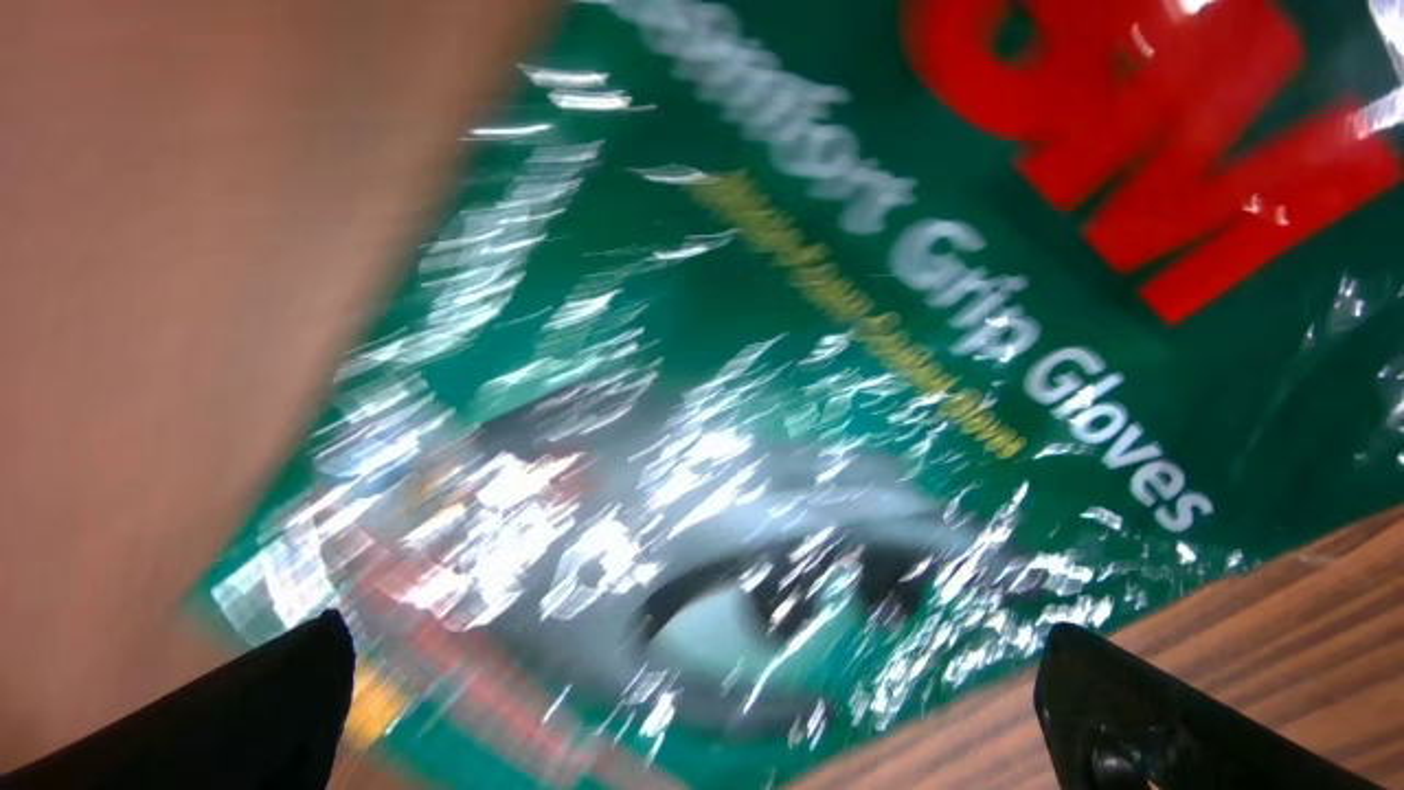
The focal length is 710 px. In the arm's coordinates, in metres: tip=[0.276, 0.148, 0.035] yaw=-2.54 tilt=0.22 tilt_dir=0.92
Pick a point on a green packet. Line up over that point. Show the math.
Green packet: at (874, 363)
Going straight down, the gripper lands at: (751, 451)
Gap right in the picture: about 0.021 m
Gap up in the picture: about 0.022 m
Picture right, in the arm's axes = (cos(yaw), sin(yaw)) = (cos(-2.54), sin(-2.54)) = (-0.824, -0.566)
Picture up, in the arm's axes = (-sin(yaw), cos(yaw)) = (0.566, -0.824)
Move = gap right * picture right + gap up * picture up = 0.021 * (-0.824, -0.566) + 0.022 * (0.566, -0.824) = (-0.005, -0.030) m
New position = tip + move = (0.276, 0.148) + (-0.005, -0.030) = (0.271, 0.118) m
Distance to move = sqrt((-0.005)^2 + (-0.030)^2) = 0.030 m
Lined up already (within 0.02 m)? 0.030 >= 0.02, so no
